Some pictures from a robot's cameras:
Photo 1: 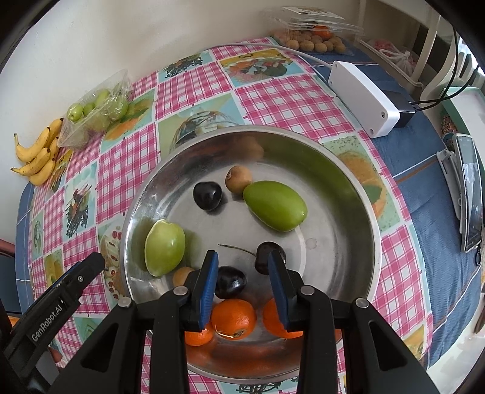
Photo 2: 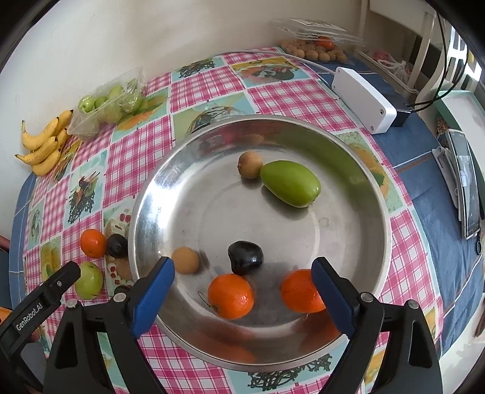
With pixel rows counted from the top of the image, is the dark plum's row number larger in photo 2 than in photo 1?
yes
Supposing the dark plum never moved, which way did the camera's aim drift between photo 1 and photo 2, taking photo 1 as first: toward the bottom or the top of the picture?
the top
